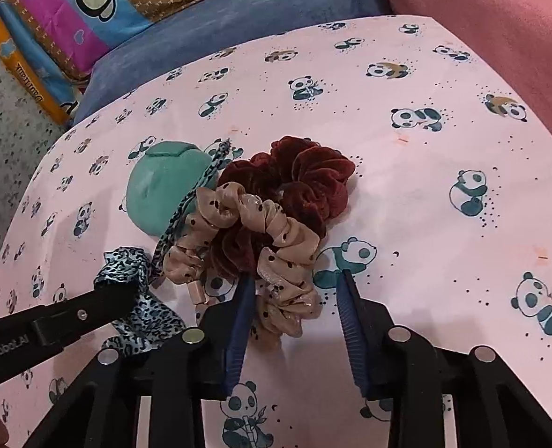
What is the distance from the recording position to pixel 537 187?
0.376ft

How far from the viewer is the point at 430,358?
0.063m

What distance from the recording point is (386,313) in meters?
0.086

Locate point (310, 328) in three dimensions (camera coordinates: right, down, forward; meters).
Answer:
(0.015, 0.047, 0.125)

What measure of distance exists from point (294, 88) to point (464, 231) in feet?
0.572

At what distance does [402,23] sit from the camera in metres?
0.254

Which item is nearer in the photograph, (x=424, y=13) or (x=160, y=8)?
(x=424, y=13)

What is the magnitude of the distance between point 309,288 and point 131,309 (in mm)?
88

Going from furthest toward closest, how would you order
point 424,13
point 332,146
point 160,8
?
point 160,8 → point 424,13 → point 332,146

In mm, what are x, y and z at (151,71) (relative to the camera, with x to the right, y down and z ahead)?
(-234, -275, 447)

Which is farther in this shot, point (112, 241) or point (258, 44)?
point (258, 44)

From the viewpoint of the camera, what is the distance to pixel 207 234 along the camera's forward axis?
0.423ft

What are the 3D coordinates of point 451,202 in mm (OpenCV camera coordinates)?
(91, -10, 131)

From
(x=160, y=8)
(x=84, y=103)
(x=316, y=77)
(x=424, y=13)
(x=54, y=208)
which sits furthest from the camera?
(x=160, y=8)

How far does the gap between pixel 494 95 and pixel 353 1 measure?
0.478 meters

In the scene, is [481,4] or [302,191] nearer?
[302,191]

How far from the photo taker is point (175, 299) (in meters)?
0.155

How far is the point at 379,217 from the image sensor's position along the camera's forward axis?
141mm

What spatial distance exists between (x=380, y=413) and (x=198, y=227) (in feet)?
0.370

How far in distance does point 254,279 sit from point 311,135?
11.1 centimetres

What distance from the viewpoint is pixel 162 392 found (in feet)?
0.189

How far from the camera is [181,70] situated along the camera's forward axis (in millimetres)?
336

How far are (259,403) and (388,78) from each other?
0.235m
